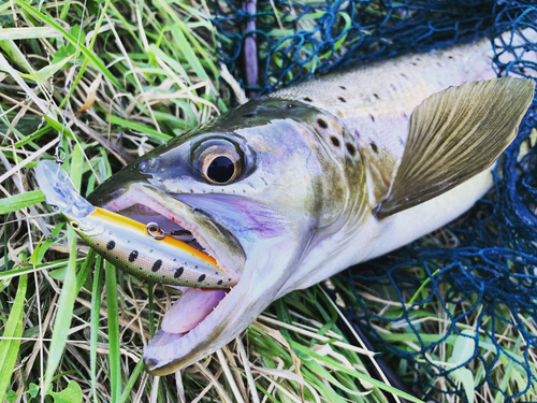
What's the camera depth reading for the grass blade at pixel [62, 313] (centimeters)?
16

